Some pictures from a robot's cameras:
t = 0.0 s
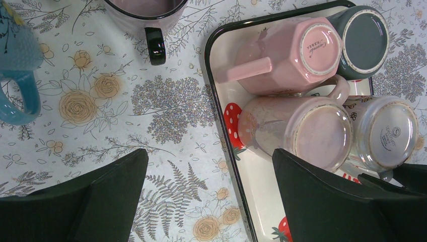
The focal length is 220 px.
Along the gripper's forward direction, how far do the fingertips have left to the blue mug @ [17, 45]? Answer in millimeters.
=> 76 millimetres
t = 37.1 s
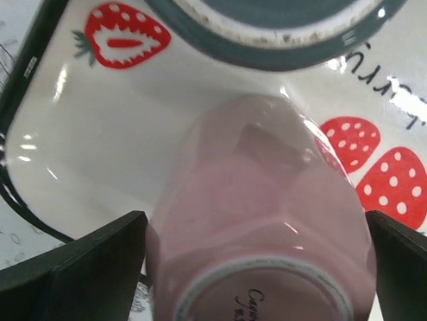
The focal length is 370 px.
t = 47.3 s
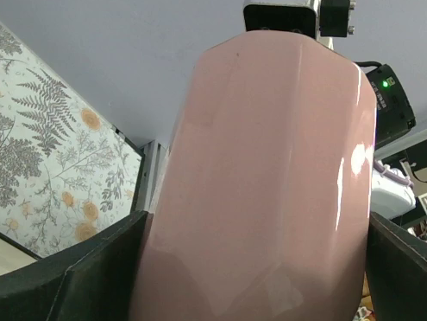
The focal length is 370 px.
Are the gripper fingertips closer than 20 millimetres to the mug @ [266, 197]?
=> No
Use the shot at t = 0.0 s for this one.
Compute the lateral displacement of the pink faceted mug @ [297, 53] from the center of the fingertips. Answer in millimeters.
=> Right: 78 millimetres
